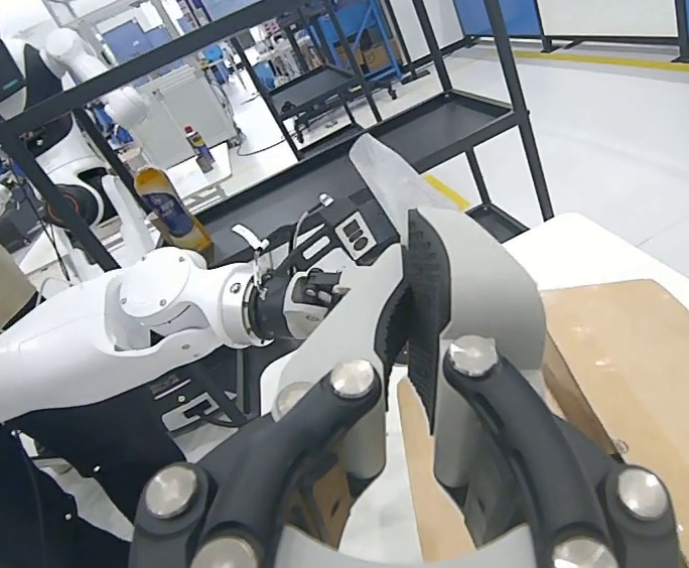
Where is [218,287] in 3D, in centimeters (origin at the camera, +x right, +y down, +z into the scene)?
(-11.4, 0.6, 46.6)

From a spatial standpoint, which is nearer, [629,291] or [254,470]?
[254,470]

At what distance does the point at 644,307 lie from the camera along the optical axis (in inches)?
14.03

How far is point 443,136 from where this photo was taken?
894mm

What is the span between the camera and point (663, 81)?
2.224 metres

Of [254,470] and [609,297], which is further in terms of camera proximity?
[609,297]

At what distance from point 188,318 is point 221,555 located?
1.435ft

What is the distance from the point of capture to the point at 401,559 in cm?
49.1

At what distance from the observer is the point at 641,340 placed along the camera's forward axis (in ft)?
1.111

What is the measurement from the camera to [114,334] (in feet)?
1.619

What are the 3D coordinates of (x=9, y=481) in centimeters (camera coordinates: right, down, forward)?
(-44.5, 26.3, 75.1)

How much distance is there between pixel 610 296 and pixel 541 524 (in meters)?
0.364

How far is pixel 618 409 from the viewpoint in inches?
12.07

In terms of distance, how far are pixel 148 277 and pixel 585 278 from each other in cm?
53.0

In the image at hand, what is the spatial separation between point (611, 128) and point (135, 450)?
219.9 centimetres

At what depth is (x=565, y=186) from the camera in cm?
188.4

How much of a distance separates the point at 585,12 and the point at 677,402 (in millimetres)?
3224

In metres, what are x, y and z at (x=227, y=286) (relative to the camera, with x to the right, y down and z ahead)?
(-0.106, 0.006, 0.464)

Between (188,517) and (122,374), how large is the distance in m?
0.470

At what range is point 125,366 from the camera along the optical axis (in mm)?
500
